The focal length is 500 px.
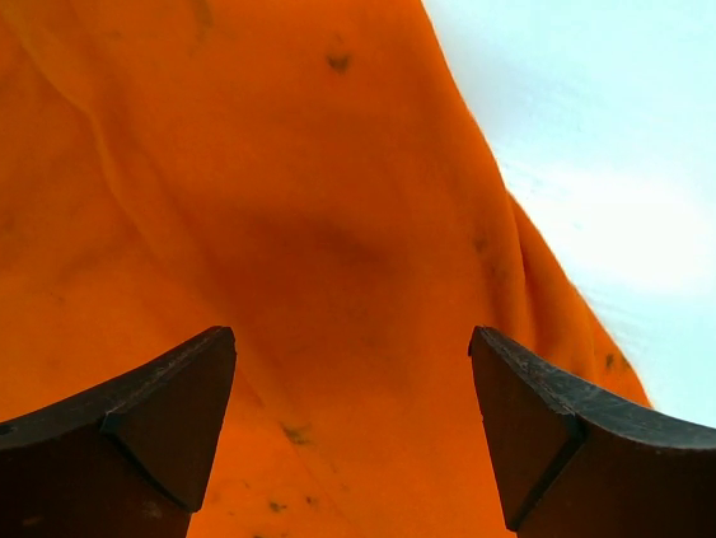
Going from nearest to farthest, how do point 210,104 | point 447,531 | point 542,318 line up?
point 210,104, point 542,318, point 447,531

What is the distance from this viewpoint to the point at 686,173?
6.69 inches

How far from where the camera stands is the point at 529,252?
6.58 inches

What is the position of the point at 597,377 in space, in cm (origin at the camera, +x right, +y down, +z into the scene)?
(8.8, 4.0, 17.9)

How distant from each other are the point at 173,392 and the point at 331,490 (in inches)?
4.57

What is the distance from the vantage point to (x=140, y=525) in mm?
90

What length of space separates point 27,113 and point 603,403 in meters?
0.18

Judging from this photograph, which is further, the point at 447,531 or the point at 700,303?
the point at 447,531

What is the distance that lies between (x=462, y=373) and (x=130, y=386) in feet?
0.38

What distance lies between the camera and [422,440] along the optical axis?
191 mm

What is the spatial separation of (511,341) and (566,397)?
0.123 ft

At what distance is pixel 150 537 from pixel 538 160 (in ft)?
0.50

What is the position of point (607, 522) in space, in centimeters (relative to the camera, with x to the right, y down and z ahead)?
(3.3, 3.4, 6.4)

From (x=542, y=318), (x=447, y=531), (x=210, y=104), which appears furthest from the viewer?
(x=447, y=531)

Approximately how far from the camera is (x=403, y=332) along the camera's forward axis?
0.18 meters

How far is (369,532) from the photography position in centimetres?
20.4

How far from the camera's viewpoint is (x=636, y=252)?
17.7 cm

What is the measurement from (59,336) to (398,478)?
13.8 cm

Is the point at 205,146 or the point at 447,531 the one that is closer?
the point at 205,146

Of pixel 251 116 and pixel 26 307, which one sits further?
pixel 26 307

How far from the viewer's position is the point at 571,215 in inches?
6.81

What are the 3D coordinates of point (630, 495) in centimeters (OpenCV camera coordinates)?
(3.3, 2.8, 5.9)

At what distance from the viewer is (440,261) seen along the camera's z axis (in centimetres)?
16.8
